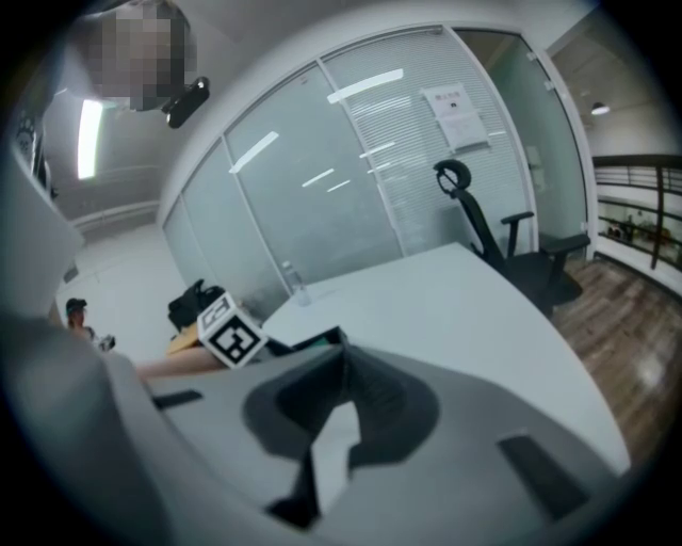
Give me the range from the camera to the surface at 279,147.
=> 40.4 inches
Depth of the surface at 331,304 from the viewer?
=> 26.2 inches
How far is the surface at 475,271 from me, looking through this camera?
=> 17.4 inches
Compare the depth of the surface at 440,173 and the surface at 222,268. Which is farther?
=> the surface at 222,268
